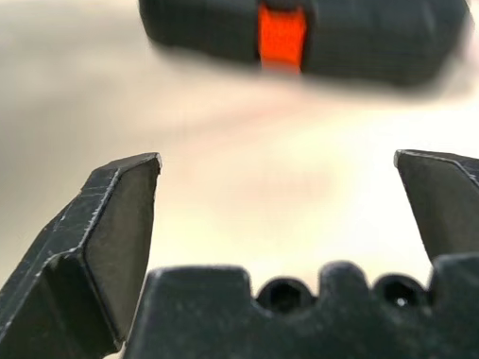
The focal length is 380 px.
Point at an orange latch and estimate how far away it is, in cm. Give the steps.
Pixel: (282, 28)
Edge pixels: (278, 65), (283, 11)
Apparent span = √((283 - 278)² + (65 - 11)²) = 54 px
Actual span ≈ 3.3 cm
Distance = focal length × actual span / apparent span = 380 × 3.3 / 54 = 23.2 cm
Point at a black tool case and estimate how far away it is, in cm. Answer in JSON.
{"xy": [386, 14], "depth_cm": 21.7}
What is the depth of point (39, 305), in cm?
5.4
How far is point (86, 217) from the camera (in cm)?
6.4
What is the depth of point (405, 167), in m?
0.097
